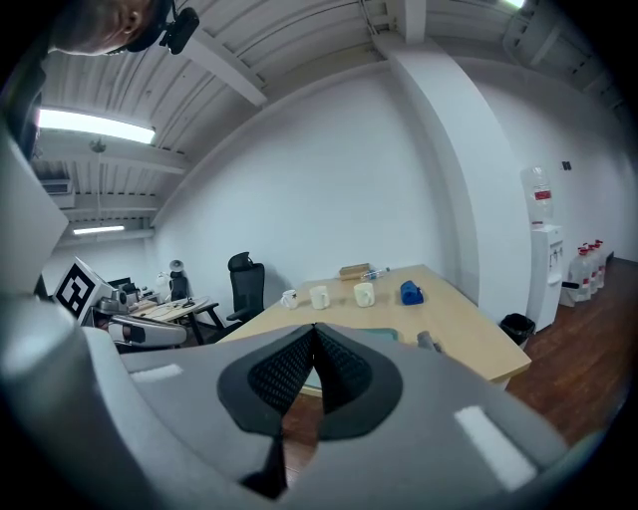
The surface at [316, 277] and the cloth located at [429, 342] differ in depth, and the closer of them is the cloth located at [429, 342].
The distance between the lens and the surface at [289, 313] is 75 centimeters.
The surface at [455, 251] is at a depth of 93 centimeters.
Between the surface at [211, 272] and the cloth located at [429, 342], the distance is 245 centimeters.
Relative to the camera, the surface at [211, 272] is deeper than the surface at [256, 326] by 127 centimeters.
